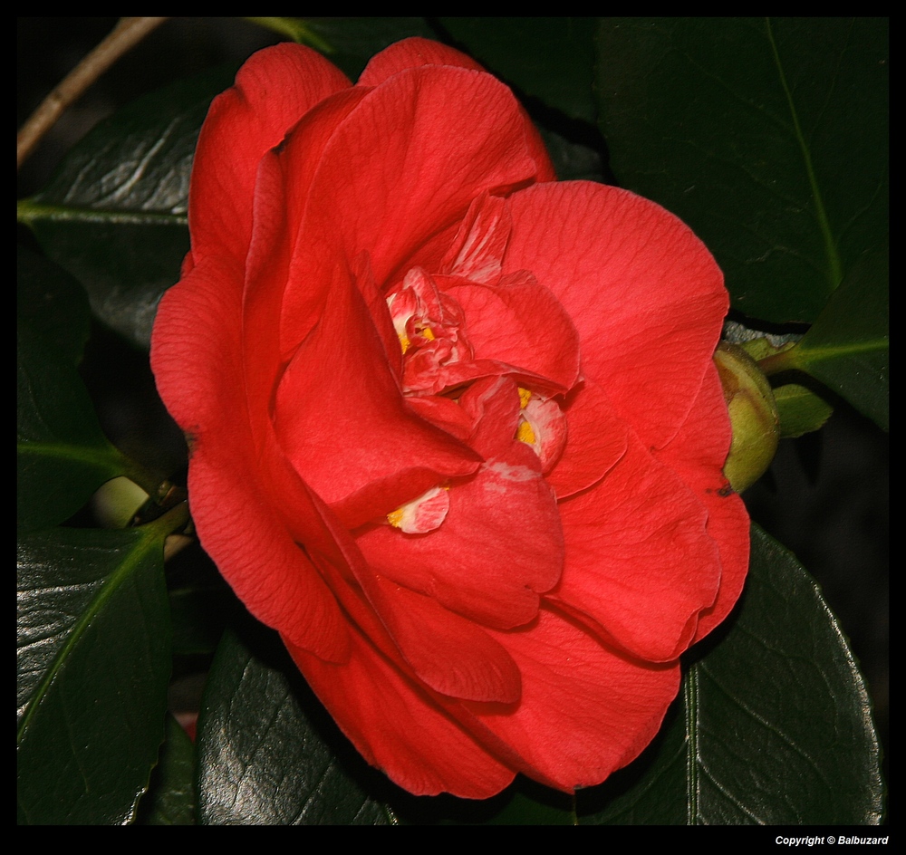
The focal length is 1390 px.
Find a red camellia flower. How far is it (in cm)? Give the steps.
Location: (450, 419)
Edges: (293, 44), (592, 783)
Apparent size = √((592 - 293)² + (783 - 44)²) = 797 px
Physical size ≈ 9.6 cm
Distance = focal length · physical size / apparent size = 1390 · 9.6 / 797 = 16.7 cm
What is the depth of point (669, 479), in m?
0.17
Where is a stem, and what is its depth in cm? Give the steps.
Location: (81, 81)
Edges: (15, 167), (142, 18)
Apparent size = √((142 - 15)² + (167 - 18)²) = 196 px
Physical size ≈ 3.3 cm
Distance = focal length · physical size / apparent size = 1390 · 3.3 / 196 = 23.4 cm
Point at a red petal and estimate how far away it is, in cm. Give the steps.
Location: (236, 462)
Edges: (176, 285), (317, 655)
Apparent size = √((317 - 176)² + (655 - 285)²) = 396 px
Physical size ≈ 4.3 cm
Distance = focal length · physical size / apparent size = 1390 · 4.3 / 396 = 15.1 cm
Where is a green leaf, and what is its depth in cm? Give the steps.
Location: (755, 143)
Edges: (643, 18), (855, 260)
Apparent size = √((855 - 643)² + (260 - 18)²) = 322 px
Physical size ≈ 4.8 cm
Distance = focal length · physical size / apparent size = 1390 · 4.8 / 322 = 20.7 cm
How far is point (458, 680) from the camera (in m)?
0.16
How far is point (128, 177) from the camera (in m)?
0.24
